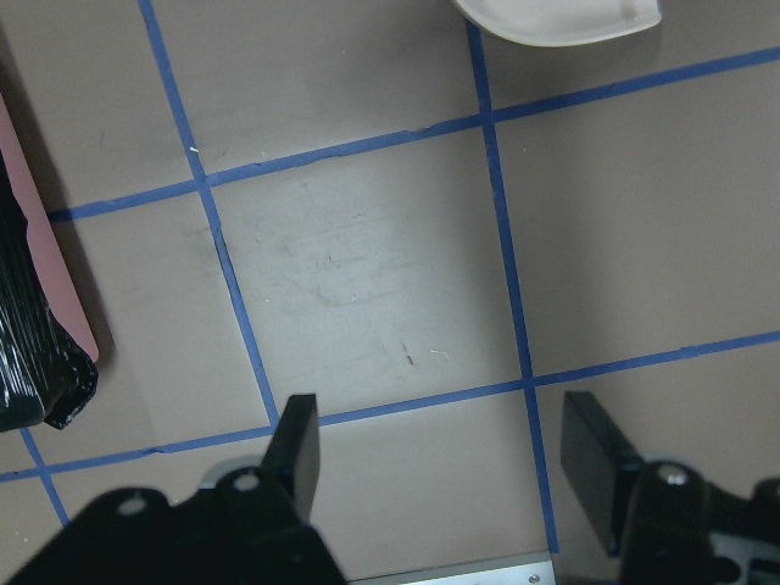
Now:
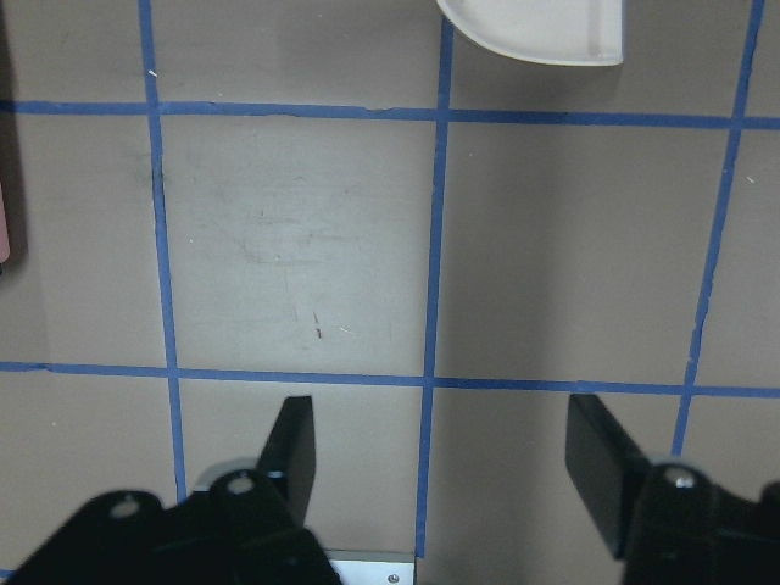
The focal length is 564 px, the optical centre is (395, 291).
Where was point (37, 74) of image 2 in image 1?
[84, 177]
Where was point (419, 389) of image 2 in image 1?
[521, 392]
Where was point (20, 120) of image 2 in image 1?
[79, 225]
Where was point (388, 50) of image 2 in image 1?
[418, 68]
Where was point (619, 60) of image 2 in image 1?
[658, 18]
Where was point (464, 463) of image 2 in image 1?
hidden
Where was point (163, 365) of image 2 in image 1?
[267, 423]
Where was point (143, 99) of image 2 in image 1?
[190, 177]
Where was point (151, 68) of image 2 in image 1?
[191, 145]
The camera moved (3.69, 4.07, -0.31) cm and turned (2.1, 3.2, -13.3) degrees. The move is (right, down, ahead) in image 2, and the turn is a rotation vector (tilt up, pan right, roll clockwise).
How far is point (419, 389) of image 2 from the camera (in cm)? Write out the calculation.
Match in image 1: (521, 392)
Lens distortion: small
With the camera's turn undone = (521, 392) rotated by (-2.1, -3.2, 13.3) degrees = (461, 435)
Shift in y = 435 − 389 = 46 px
Pixels from centre = 435 − 291 = 144 px
Depth = (focal length × move down − pixels from centre × move ahead) ÷ shift = (564 × 4.07 − 144 × (-0.31)) ÷ 46 = (2295.48 − (-44.64)) ÷ 46 = 2340.12 ÷ 46 = 50.9 cm
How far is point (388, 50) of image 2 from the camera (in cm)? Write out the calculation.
Match in image 1: (418, 68)
Lens distortion: small
With the camera's turn undone = (418, 68) rotated by (-2.1, -3.2, 13.3) degrees = (434, 99)
Shift in y = 99 − 50 = 49 px
Pixels from centre = 99 − 291 = -192 px
Depth = (focal length × move down − pixels from centre × move ahead) ÷ shift = (564 × 4.07 − (-192) × (-0.31)) ÷ 49 = (2295.48 − 59.52) ÷ 49 = 2235.96 ÷ 49 = 45.6 cm
